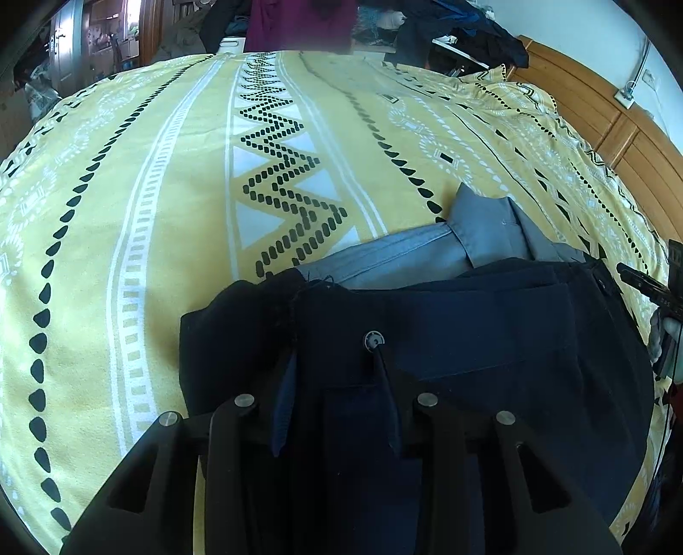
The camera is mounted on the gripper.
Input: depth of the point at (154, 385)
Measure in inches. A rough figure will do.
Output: ~4 inches
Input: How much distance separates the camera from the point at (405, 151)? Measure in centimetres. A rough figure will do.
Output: ~27 centimetres
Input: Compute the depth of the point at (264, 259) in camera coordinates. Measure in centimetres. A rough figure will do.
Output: ~15 centimetres
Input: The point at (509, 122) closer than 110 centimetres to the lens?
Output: Yes
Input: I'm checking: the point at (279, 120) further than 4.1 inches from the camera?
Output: Yes
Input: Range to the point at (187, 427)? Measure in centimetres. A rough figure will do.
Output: ~6 centimetres
